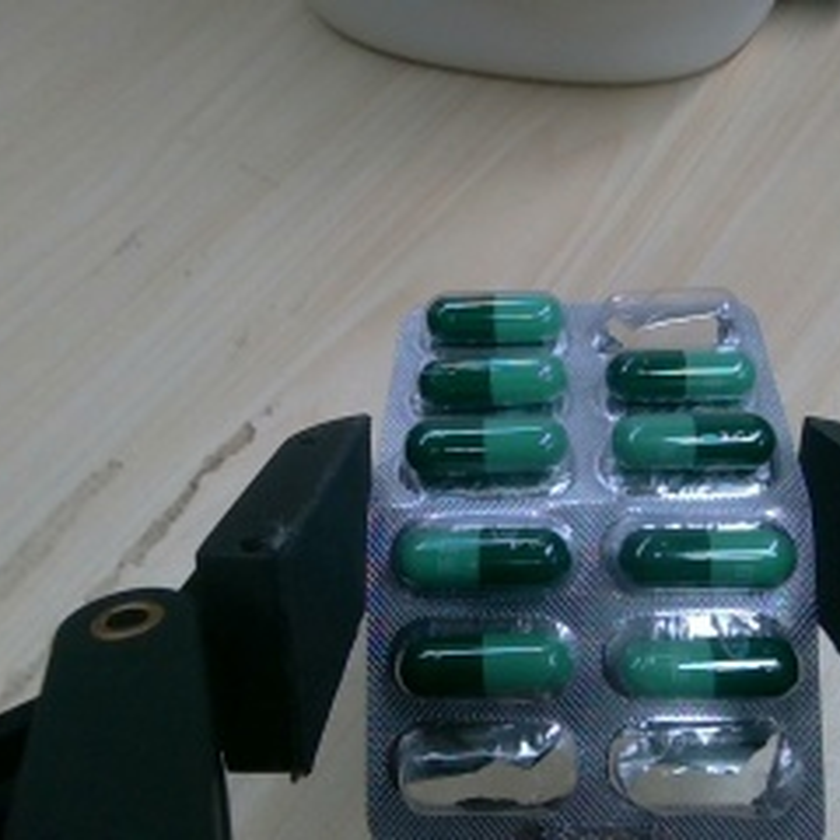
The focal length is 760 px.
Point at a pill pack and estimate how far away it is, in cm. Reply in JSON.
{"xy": [596, 705], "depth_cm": 8.0}
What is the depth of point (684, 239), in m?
0.234
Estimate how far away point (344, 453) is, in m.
0.088
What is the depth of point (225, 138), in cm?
26.0
